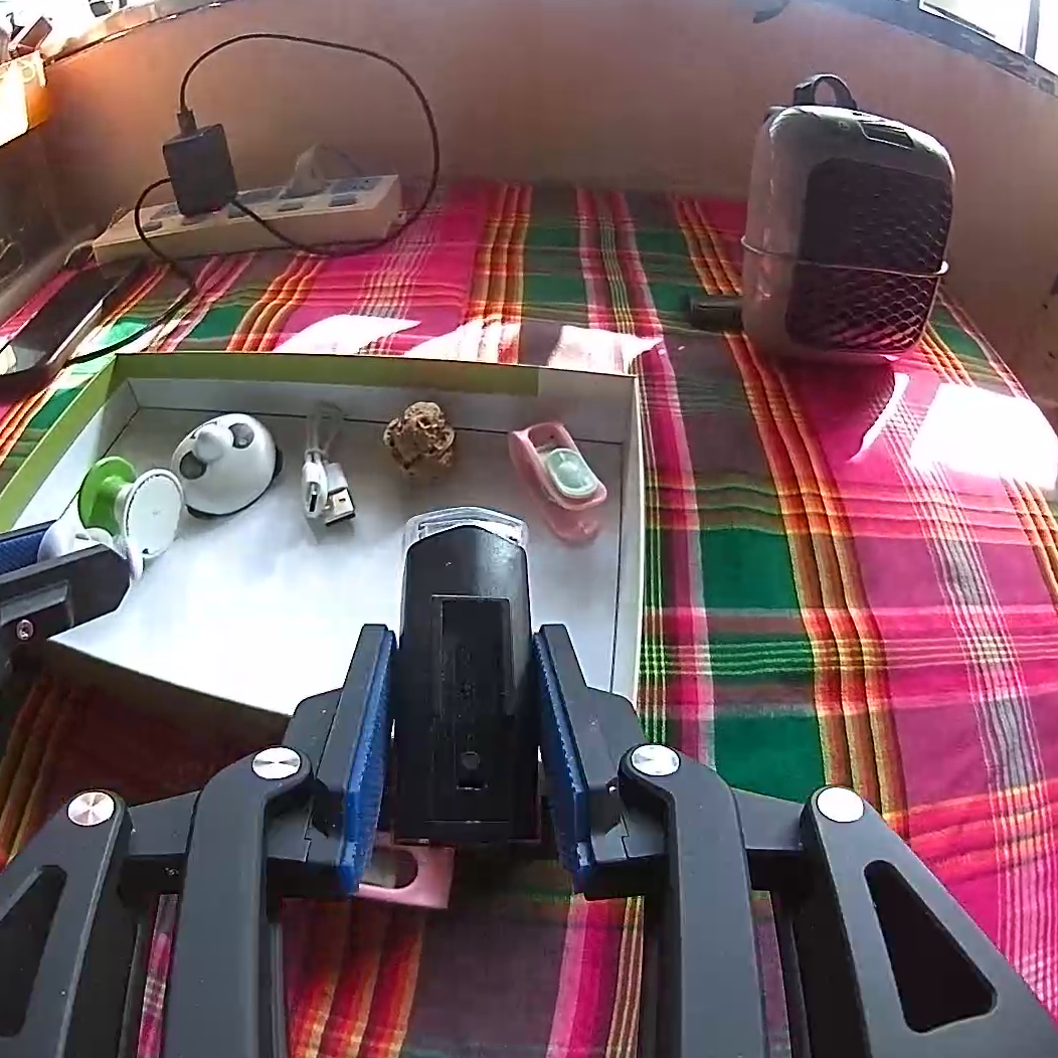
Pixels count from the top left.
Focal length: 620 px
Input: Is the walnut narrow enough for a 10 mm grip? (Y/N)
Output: N
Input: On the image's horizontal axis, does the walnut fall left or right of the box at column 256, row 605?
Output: Right
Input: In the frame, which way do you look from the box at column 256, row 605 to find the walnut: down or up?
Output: Up
